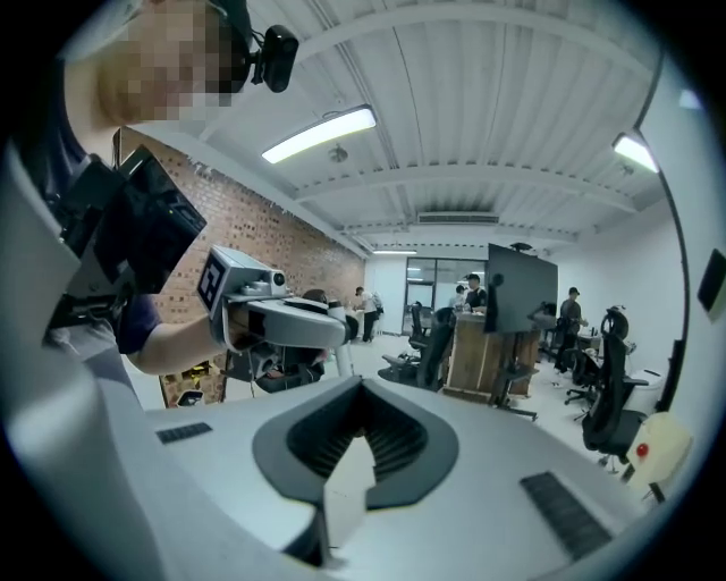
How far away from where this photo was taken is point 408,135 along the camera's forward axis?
56.34 inches

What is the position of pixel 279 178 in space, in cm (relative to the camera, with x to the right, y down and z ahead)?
(-127.2, -168.4, 224.3)

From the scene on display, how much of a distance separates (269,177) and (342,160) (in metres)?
1.37

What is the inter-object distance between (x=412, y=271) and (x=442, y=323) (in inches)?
128.19

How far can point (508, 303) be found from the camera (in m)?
1.15

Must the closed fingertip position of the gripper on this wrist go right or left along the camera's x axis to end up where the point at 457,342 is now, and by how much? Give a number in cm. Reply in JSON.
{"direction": "right", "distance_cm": 112.4}

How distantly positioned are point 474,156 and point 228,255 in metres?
2.49

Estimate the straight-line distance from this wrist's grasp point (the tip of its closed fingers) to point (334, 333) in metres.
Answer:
0.04

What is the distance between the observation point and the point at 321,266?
3514 mm

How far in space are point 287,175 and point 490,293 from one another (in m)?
2.94

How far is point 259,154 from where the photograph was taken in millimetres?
1691

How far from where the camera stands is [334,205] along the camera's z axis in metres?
3.14

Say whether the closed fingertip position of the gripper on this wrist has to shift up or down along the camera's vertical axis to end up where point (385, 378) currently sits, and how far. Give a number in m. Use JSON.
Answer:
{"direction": "down", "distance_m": 0.820}

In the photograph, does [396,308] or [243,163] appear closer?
[243,163]

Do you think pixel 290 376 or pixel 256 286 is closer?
pixel 256 286

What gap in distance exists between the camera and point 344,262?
14.543ft

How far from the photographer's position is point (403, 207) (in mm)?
2981

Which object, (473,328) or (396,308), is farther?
(396,308)

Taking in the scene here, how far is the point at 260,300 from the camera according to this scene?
0.574 ft

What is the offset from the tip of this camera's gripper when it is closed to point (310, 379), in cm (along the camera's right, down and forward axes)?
(-38.3, 64.3, 106.9)

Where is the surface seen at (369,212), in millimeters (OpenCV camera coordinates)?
(150, -1535, 3346)

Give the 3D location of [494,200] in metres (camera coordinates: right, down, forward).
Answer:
(2.165, -1.432, 2.221)

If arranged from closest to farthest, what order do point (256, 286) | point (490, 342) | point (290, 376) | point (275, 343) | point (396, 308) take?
1. point (275, 343)
2. point (256, 286)
3. point (290, 376)
4. point (490, 342)
5. point (396, 308)

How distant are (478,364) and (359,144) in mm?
2877

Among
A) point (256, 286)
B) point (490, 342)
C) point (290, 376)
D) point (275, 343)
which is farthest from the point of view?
point (490, 342)

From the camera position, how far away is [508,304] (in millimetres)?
1145

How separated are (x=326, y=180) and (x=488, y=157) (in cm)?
224.2
